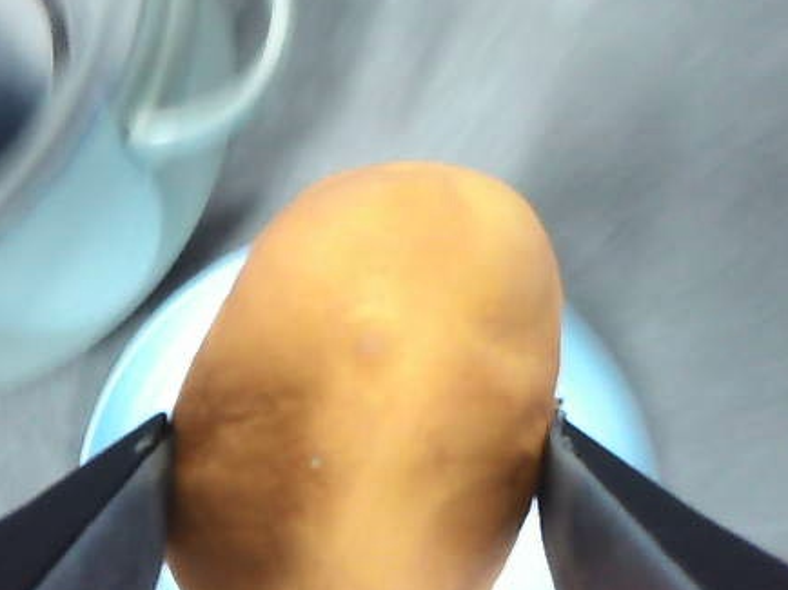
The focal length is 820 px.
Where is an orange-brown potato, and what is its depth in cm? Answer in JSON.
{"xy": [367, 405], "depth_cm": 10.6}
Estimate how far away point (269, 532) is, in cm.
10.7
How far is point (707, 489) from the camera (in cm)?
31.6
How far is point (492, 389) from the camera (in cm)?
11.1
